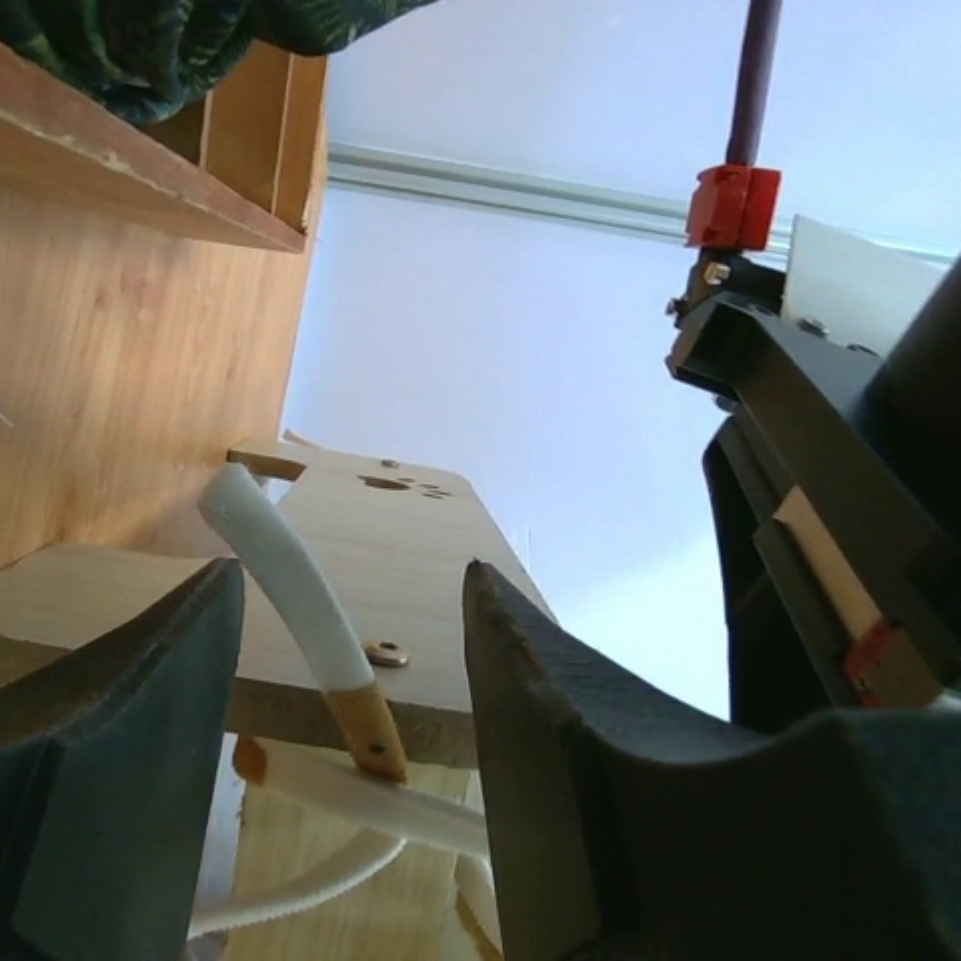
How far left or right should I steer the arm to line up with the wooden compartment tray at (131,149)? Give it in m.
left 0.03
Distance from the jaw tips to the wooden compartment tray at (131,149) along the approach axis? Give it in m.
0.02
